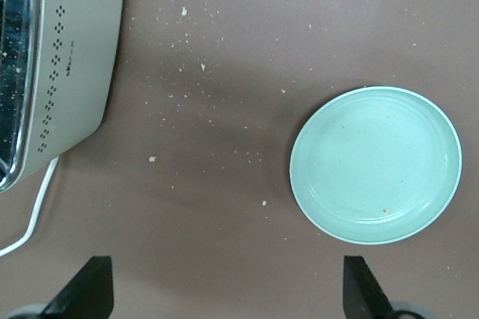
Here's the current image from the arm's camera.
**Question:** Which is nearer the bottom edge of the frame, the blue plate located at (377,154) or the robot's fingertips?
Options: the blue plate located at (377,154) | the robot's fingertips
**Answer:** the robot's fingertips

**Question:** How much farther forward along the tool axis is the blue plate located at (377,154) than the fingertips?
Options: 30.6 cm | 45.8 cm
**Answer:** 30.6 cm

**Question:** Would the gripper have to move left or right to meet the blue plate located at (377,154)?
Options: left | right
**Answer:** right

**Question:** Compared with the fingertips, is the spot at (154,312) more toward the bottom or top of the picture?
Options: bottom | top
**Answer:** bottom

